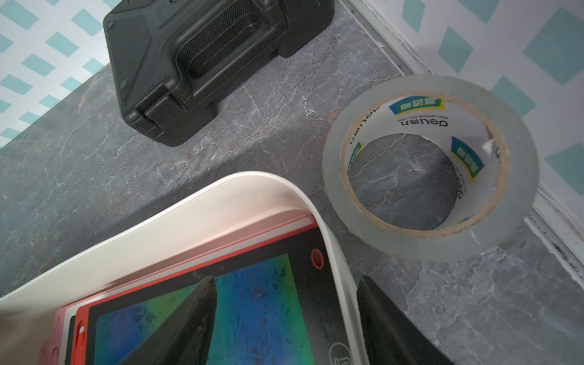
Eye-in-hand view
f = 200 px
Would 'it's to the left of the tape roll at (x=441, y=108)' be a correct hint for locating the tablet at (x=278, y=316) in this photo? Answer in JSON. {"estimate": "yes"}
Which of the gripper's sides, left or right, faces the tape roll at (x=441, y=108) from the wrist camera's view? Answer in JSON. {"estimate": "right"}
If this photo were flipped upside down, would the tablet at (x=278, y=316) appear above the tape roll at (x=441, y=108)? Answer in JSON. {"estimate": "yes"}
